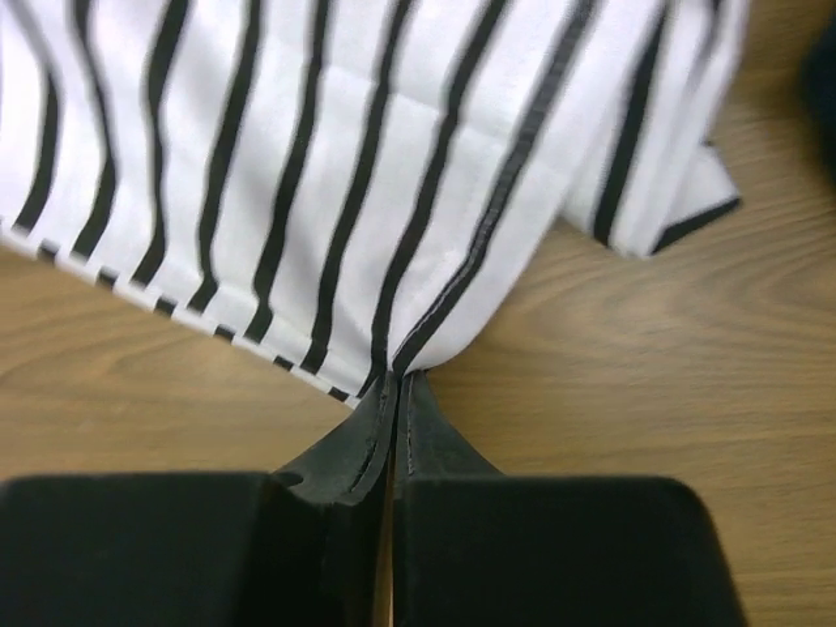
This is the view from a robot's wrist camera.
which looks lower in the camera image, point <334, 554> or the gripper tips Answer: point <334, 554>
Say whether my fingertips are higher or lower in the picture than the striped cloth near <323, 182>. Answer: lower
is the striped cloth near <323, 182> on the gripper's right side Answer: no
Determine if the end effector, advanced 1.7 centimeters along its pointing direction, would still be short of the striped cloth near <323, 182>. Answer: yes
